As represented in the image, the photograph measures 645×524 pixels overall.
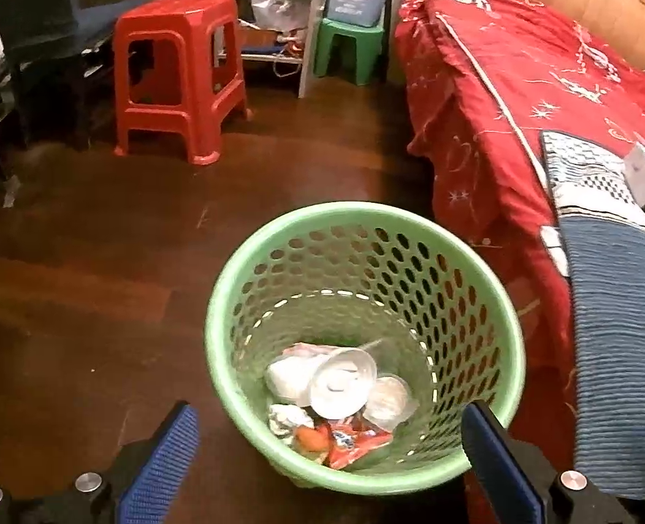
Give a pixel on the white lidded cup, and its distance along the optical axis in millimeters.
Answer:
[343,380], 454 millimeters

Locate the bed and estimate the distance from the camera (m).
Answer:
(542, 89), 0.523 m

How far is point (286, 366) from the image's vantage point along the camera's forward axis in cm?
45.8

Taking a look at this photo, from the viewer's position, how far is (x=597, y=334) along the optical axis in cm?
22.8

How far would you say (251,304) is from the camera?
0.36 meters

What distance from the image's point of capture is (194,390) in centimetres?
64.1

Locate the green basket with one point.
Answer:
(362, 341)

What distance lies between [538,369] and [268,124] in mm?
1179

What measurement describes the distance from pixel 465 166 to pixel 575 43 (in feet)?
3.60

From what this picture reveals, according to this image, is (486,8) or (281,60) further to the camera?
(281,60)

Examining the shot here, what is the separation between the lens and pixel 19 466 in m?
0.47

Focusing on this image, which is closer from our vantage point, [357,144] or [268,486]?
[268,486]

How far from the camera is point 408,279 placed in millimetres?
425

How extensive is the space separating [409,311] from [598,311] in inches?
9.58

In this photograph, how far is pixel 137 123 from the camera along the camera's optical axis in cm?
99.5

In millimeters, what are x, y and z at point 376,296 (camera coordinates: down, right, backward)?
(43, 68, -477)

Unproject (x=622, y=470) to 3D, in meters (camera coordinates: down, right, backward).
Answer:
(0.128, 0.197, -0.158)

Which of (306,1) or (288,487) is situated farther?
(306,1)

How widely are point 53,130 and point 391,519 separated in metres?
1.64

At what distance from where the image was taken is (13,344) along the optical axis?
62.3cm
